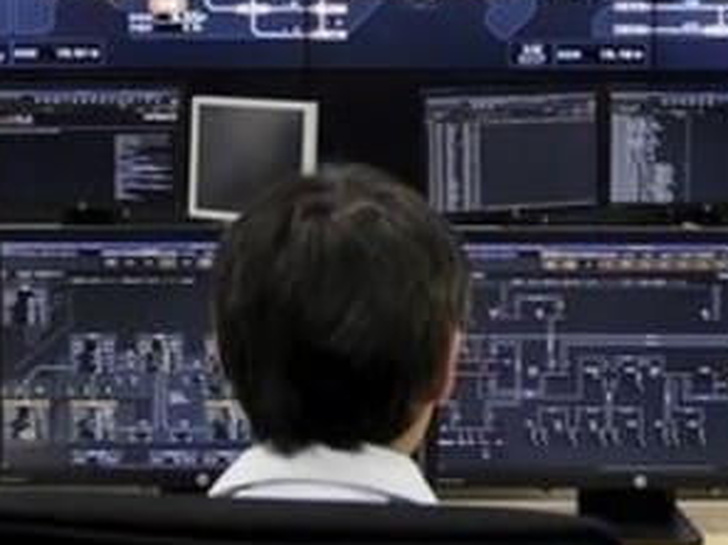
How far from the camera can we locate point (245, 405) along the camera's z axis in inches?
71.7

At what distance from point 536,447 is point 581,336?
0.15 m

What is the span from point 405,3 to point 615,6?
1.95ft

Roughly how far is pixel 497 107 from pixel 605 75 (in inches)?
27.1

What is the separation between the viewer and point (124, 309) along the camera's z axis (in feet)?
9.58

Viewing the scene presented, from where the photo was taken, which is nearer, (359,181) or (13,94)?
(359,181)

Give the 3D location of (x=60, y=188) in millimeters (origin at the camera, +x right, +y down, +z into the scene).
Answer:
(-814, -225, 6058)

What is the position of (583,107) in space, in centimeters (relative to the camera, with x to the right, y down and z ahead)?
(57, -43, 602)

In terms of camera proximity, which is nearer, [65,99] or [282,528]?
[282,528]

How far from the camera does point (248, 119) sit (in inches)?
233

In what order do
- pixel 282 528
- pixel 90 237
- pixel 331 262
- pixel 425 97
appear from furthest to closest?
pixel 425 97
pixel 90 237
pixel 331 262
pixel 282 528

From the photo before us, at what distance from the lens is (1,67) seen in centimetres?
644

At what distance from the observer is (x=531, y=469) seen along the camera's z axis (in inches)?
116

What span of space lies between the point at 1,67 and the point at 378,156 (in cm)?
111

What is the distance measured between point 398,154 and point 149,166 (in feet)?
2.58

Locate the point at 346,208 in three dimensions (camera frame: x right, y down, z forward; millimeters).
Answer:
(-14, -51, 1799)

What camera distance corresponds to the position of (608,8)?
6.51 meters

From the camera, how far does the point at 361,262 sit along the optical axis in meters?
1.77

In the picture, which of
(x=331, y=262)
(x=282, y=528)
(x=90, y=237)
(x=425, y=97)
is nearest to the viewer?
(x=282, y=528)

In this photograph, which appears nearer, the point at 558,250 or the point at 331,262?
the point at 331,262

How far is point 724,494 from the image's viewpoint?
299 centimetres

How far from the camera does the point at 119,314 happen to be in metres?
2.92

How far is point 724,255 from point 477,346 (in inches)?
13.2
